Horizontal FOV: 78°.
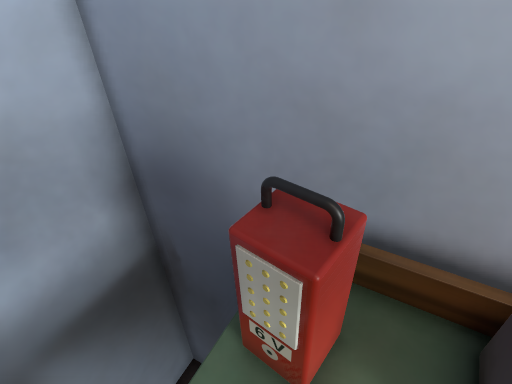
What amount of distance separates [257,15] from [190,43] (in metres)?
0.11

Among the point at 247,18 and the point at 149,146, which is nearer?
the point at 247,18

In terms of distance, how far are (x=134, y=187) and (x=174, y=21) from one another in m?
0.38

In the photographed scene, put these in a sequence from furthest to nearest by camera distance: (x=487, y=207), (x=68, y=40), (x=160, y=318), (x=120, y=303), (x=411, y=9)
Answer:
1. (x=160, y=318)
2. (x=120, y=303)
3. (x=68, y=40)
4. (x=487, y=207)
5. (x=411, y=9)

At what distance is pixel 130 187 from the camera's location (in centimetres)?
67.4

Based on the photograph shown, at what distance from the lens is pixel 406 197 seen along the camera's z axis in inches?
15.04

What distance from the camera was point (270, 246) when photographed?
248 millimetres

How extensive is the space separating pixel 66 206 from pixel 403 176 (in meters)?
0.55

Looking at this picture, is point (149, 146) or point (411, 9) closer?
point (411, 9)

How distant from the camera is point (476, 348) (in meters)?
0.37

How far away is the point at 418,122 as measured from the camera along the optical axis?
0.33 m

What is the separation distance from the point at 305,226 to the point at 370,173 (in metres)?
0.17

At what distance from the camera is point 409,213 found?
0.39 m

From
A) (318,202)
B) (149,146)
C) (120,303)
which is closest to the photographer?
(318,202)

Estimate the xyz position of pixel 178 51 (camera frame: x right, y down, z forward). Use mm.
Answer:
(-107, -194, 433)

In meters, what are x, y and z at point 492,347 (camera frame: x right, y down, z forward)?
(0.253, 0.166, 0.336)

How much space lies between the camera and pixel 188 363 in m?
1.14

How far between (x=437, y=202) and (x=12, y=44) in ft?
1.92

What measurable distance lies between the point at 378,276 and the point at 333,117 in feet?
0.72

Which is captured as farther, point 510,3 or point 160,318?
point 160,318

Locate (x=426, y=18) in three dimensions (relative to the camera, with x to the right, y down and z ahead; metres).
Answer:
(0.151, -0.154, 0.278)

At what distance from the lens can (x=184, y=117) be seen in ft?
1.63

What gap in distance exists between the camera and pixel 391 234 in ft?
1.39
